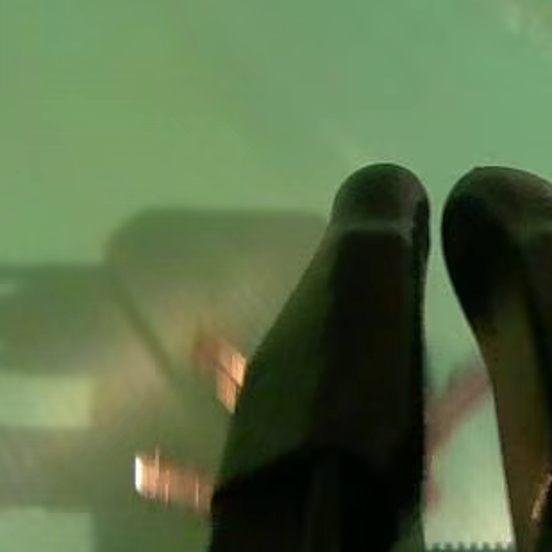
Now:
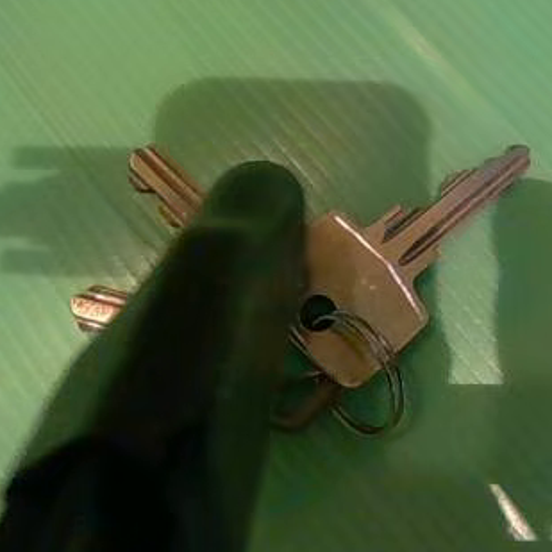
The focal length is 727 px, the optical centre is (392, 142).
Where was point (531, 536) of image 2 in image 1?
out of view
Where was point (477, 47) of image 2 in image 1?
hidden
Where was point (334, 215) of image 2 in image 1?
moved
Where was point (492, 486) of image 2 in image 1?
out of view
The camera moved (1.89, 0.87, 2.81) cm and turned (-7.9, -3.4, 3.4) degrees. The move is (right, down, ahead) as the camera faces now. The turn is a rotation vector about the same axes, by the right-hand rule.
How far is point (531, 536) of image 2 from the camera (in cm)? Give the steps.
Same point in image 1: out of view, so can't triangulate
Estimated depth ≈ 11.2 cm
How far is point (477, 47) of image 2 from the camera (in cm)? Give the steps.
Same point in image 1: hidden, so can't triangulate
Estimated depth ≈ 13.9 cm
